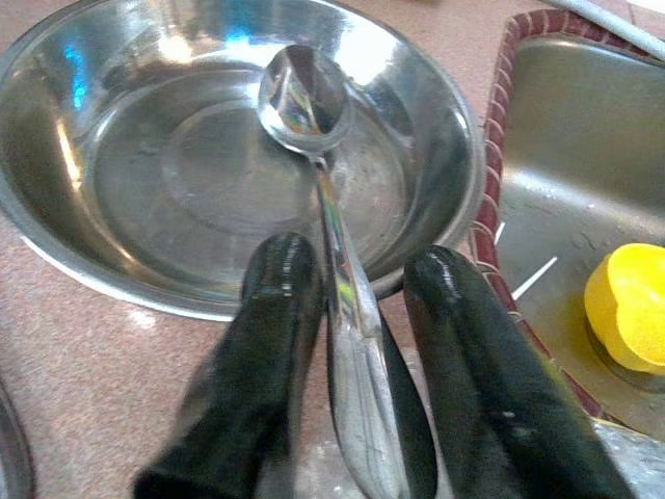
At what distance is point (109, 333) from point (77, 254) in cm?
2.7

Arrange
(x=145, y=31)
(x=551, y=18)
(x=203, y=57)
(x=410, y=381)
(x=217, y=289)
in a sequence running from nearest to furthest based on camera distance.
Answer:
(x=410, y=381)
(x=217, y=289)
(x=145, y=31)
(x=203, y=57)
(x=551, y=18)

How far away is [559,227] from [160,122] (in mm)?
372

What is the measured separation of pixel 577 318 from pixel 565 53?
0.217 meters

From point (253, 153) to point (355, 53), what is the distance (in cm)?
6.8

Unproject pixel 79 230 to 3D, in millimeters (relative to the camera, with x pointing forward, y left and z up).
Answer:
(128, 80, 5)

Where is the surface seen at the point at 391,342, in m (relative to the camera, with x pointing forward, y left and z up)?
(0.087, -0.011, -0.020)

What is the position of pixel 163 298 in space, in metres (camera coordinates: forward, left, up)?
(0.112, 0.047, -0.014)

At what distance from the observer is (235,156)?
0.569ft

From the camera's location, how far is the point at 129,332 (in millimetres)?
125

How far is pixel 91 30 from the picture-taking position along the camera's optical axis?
148 mm

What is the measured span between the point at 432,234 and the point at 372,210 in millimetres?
32

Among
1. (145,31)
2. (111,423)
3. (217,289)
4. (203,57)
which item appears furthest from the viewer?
(203,57)

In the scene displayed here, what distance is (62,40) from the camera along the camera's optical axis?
0.463 feet

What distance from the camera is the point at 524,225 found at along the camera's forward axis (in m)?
0.396

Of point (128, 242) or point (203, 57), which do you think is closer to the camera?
point (128, 242)

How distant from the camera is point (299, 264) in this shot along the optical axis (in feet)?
0.290

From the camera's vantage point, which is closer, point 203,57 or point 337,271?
point 337,271

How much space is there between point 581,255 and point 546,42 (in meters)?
0.198

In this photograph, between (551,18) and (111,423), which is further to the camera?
(551,18)

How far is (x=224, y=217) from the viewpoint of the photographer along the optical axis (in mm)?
157

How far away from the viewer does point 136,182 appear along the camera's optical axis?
15.6cm

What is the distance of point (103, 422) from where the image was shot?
11.2 cm
